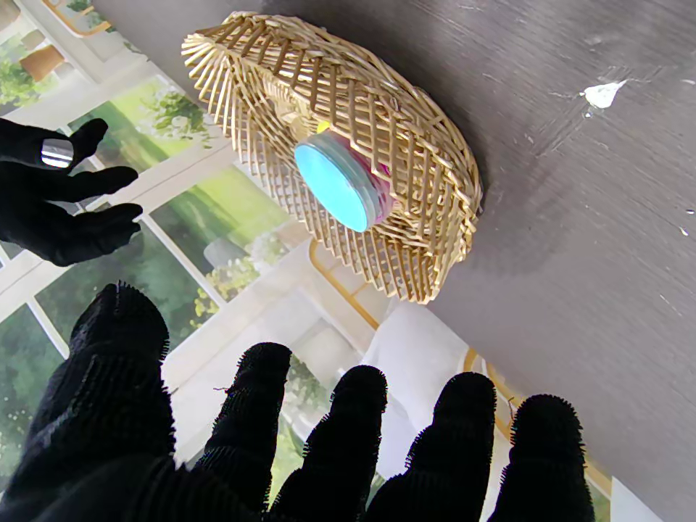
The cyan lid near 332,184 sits 31.4 centimetres from the camera.
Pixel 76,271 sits 58.8 centimetres from the camera.
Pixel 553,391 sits 44.0 centimetres from the camera.
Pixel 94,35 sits 79.7 centimetres from the camera.
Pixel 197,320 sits 56.8 centimetres from the camera.
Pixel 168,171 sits 67.4 centimetres from the camera.
